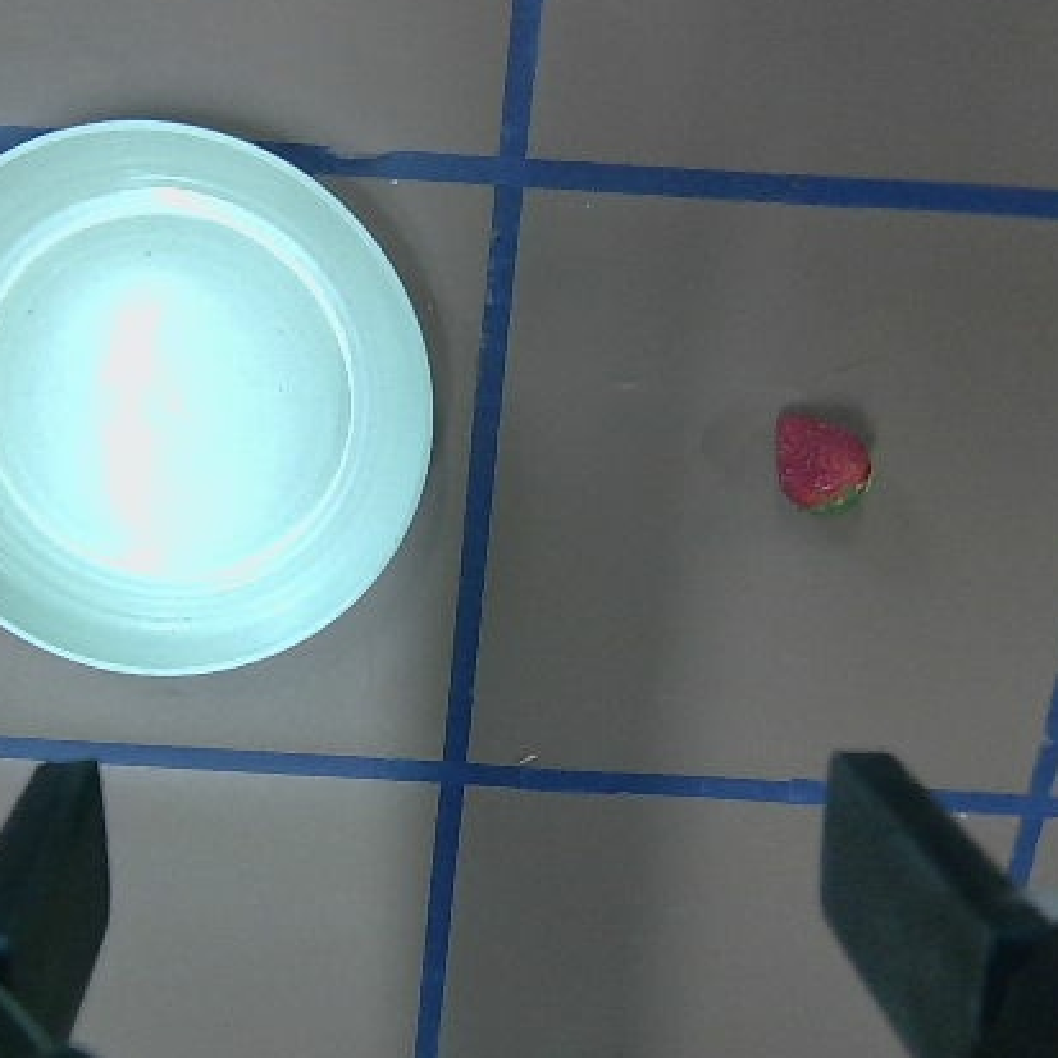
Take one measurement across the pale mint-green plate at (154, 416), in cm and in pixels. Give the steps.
Real span ≈ 19.2 cm
Opposite edges: (151, 124), (151, 672)
Span in pixels = 672 - 124 = 548 px
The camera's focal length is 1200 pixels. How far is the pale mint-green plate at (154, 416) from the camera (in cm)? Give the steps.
Distance from the camera = focal length · real span / span in pixels = 1200 · 19.2 / 548 = 42.0 cm
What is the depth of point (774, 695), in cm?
47.3
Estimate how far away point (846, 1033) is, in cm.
52.1
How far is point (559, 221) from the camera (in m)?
0.420
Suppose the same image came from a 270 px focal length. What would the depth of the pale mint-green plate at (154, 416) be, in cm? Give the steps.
Distance from the camera = focal length · real span / span in pixels = 270 · 19.2 / 548 = 9.5 cm
